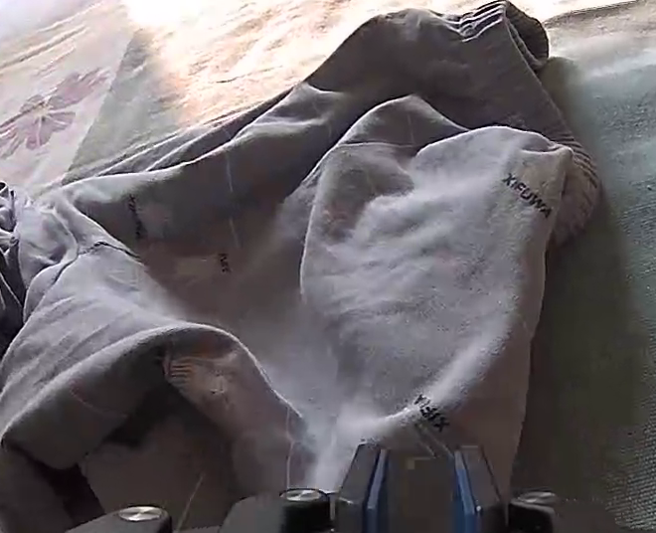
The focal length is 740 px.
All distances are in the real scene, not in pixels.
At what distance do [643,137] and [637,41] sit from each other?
0.251 ft

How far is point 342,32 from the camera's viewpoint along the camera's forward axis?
433mm

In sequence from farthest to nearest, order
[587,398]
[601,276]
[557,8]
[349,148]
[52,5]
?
[52,5] > [557,8] > [349,148] > [601,276] > [587,398]

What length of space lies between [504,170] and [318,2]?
0.926ft

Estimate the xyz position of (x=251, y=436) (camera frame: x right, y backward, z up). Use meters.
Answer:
(-0.023, -0.218, -0.050)

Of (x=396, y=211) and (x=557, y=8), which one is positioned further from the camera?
(x=557, y=8)

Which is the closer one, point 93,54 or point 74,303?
point 74,303

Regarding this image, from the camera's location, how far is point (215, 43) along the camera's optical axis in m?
0.486

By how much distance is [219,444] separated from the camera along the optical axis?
0.754 ft

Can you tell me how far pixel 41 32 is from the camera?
0.678 meters

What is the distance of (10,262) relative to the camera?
321mm

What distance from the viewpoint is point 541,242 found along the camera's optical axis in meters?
0.218

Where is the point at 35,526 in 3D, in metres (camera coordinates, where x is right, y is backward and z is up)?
(-0.108, -0.241, -0.091)

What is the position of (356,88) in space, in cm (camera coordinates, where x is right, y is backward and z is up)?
(1.2, -33.1, 8.1)

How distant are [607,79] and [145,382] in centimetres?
23.5

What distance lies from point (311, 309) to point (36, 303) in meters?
0.114

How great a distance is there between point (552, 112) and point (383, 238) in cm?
9.1

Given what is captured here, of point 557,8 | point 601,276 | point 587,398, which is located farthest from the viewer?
point 557,8

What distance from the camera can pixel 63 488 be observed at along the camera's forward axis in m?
0.255

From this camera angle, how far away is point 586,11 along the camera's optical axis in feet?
1.168

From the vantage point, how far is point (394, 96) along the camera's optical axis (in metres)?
0.324

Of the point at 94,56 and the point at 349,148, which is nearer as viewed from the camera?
the point at 349,148
